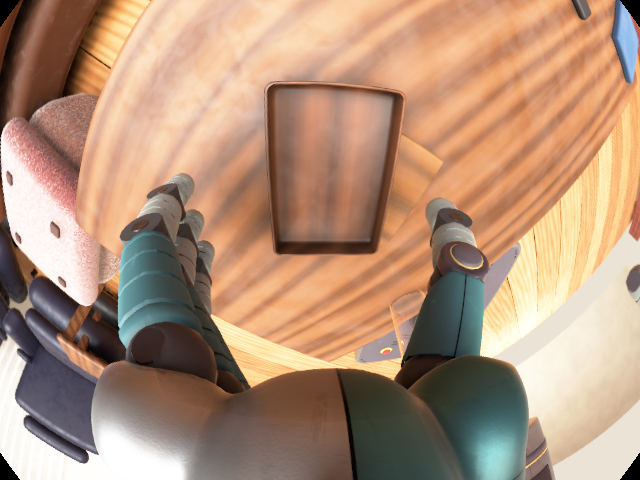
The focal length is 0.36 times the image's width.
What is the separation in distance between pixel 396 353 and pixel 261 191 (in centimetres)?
90.7

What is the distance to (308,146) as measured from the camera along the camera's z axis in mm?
210

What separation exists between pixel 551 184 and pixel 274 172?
17.48 inches

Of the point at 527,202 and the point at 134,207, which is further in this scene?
the point at 527,202

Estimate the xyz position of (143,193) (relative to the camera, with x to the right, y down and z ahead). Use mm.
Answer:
(-222, -59, 229)

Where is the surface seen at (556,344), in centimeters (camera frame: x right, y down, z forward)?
(508.9, 224.9, 271.4)

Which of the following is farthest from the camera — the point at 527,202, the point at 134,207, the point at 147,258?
the point at 527,202

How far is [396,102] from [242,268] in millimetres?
277

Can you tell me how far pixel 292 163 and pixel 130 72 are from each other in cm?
21.9

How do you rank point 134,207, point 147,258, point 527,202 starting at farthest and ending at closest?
point 527,202 > point 134,207 > point 147,258

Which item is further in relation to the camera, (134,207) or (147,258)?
(134,207)

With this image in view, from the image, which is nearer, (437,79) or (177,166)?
(437,79)

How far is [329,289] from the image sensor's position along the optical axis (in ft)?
1.130

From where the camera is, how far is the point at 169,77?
0.514 feet

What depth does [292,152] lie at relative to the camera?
212mm

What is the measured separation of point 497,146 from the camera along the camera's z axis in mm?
216

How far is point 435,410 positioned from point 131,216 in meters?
0.362

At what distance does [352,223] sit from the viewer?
265mm

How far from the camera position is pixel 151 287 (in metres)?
0.063

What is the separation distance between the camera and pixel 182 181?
161 mm

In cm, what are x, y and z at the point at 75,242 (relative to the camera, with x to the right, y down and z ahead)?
(-53.0, 0.5, 30.0)

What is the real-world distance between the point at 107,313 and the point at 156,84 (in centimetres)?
138.0

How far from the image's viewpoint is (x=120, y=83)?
14.4 cm
